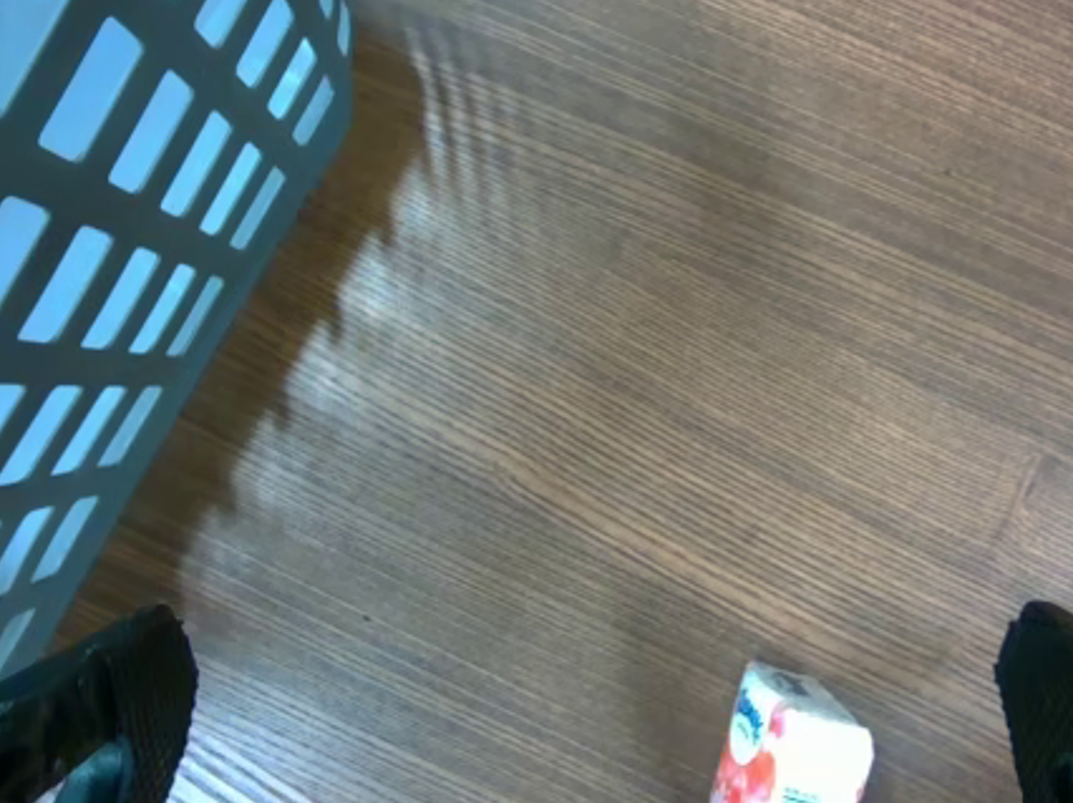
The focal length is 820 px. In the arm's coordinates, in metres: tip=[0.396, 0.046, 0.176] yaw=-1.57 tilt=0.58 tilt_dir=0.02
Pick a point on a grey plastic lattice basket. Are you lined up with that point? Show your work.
Grey plastic lattice basket: at (71, 61)
Going straight down, the gripper lands at: (603, 529)
Offset right in the image ≈ -0.092 m
Offset up in the image ≈ 0.089 m
Image right, in the arm's axes = (cos(yaw), sin(yaw)) = (cos(-1.57), sin(-1.57)) = (0.001, -1.000)
Image up, in the arm's axes = (-sin(yaw), cos(yaw)) = (1.000, 0.001)
Move = offset right × image right + offset up × image up = -0.092 × (0.001, -1.000) + 0.089 × (1.000, 0.001) = (0.089, 0.092) m
Goal = tip + move = (0.396, 0.046) + (0.089, 0.092) = (0.485, 0.138) m
Length of the move = √(0.089² + 0.092²) = 0.128 m
Lined up (within 0.02 m)? 0.128 ≥ 0.02, so no
